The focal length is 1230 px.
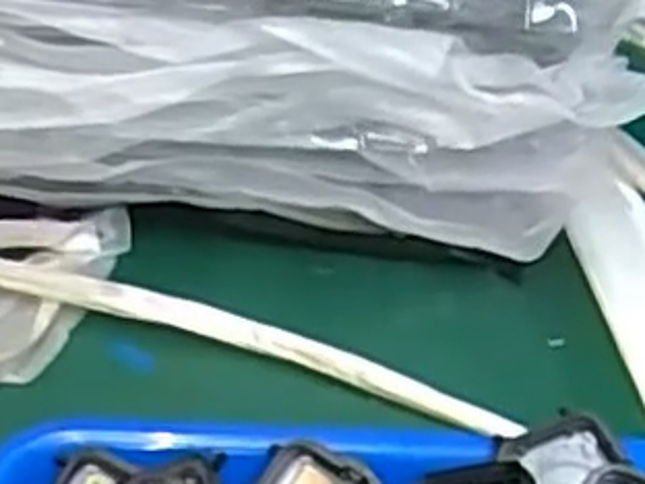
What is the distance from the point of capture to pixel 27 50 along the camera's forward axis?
0.421 meters

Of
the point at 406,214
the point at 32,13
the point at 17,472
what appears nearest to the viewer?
the point at 17,472

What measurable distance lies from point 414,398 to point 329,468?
0.214 ft

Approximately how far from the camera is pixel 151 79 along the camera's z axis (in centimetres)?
41.5

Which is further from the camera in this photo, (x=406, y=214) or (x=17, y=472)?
(x=406, y=214)

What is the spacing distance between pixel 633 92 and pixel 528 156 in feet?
0.138

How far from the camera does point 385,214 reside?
46.0 centimetres

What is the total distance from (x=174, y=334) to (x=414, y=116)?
113 millimetres

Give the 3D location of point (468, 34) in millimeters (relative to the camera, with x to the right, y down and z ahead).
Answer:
(49, -71, 420)

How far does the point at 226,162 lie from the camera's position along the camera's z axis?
0.444 meters

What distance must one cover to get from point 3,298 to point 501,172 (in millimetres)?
182

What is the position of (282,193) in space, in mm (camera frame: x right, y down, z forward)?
(-15, -18, 456)

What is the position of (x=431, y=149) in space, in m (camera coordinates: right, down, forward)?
(0.039, -0.033, 0.447)

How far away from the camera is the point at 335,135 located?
44.0 centimetres

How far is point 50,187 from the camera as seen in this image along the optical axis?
43.7 cm

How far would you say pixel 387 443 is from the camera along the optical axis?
371 millimetres

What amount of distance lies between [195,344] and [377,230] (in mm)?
85

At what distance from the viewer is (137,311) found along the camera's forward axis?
42.6cm

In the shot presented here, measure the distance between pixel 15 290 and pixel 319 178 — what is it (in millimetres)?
116

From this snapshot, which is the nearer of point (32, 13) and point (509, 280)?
point (32, 13)

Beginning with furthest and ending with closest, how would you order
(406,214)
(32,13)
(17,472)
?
(406,214)
(32,13)
(17,472)

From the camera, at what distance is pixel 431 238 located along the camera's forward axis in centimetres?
46.7

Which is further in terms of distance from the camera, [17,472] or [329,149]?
[329,149]
